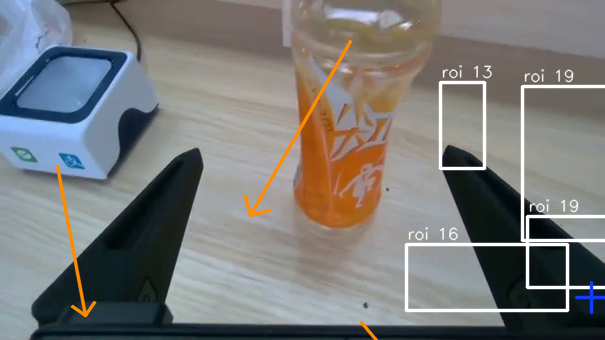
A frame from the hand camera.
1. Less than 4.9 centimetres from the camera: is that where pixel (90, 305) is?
no
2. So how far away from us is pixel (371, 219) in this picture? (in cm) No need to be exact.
26 centimetres
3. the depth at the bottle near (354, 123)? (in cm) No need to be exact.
16 centimetres
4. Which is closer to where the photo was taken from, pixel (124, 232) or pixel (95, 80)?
pixel (124, 232)
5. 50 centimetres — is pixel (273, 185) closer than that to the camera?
yes
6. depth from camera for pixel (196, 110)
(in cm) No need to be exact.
35 centimetres
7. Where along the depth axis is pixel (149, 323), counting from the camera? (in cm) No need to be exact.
6 centimetres
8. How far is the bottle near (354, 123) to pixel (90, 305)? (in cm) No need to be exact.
13 centimetres
